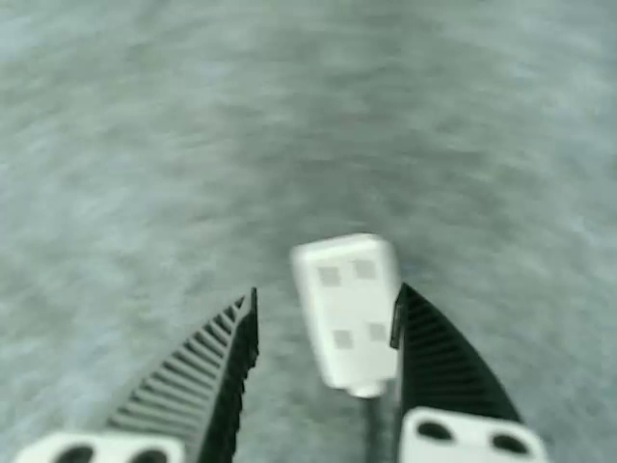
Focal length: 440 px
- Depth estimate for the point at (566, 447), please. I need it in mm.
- Approx. 162 millimetres
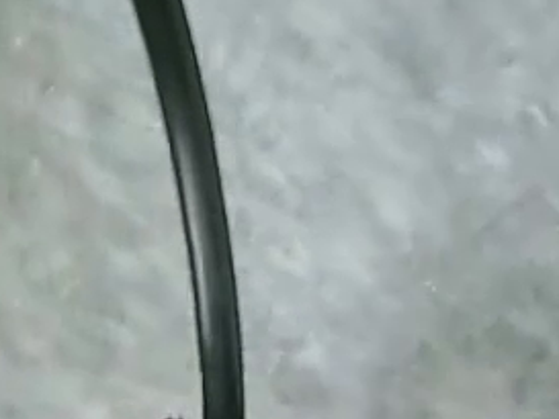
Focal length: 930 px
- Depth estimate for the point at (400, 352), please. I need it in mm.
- Approx. 223 millimetres
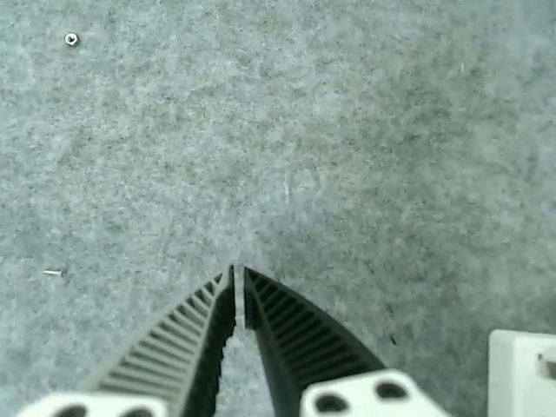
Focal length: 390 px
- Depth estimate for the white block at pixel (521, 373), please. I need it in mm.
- Approx. 145 millimetres
